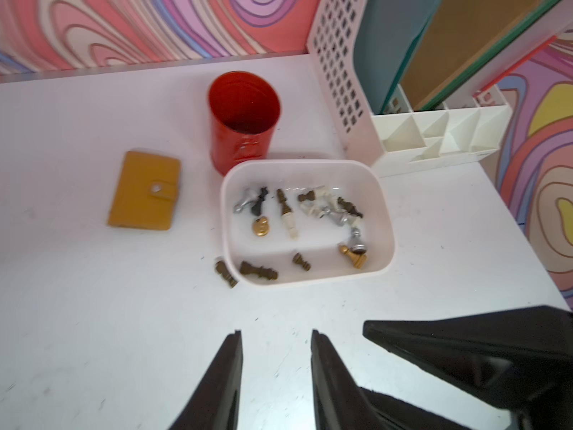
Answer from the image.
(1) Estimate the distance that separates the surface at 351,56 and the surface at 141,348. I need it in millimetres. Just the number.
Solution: 518
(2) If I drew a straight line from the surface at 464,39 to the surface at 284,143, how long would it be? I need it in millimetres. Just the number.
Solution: 301
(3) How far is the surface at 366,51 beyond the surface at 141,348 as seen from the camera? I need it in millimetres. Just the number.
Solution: 105
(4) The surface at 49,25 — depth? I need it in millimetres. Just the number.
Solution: 330
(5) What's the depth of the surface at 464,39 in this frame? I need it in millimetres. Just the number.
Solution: 365
